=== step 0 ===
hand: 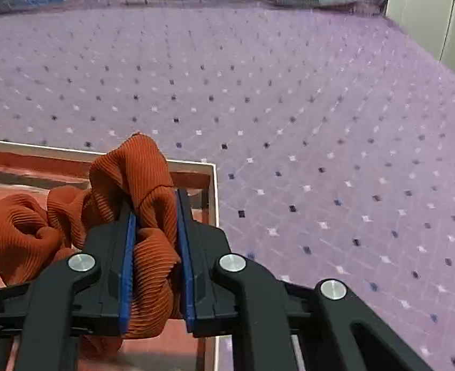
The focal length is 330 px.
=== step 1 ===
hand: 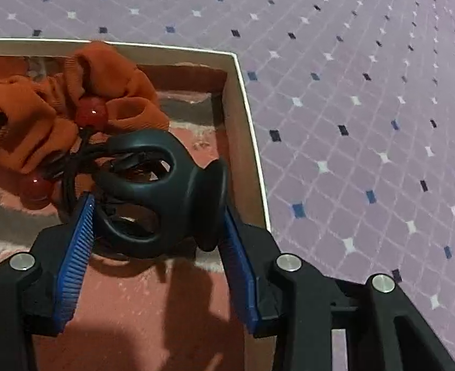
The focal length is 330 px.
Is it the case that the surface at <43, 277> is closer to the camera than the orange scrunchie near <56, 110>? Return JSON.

{"answer": true}

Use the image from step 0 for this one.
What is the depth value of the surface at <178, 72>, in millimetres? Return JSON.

{"answer_mm": 509}

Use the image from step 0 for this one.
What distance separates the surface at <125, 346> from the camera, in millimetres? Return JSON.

{"answer_mm": 206}

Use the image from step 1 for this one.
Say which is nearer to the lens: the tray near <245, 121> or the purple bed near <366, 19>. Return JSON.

{"answer": "tray"}

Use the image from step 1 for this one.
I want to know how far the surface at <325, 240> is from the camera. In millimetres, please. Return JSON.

{"answer_mm": 175}

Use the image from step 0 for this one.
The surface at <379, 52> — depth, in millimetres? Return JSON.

{"answer_mm": 728}

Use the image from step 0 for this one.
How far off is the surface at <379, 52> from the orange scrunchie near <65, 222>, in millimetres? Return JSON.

{"answer_mm": 835}

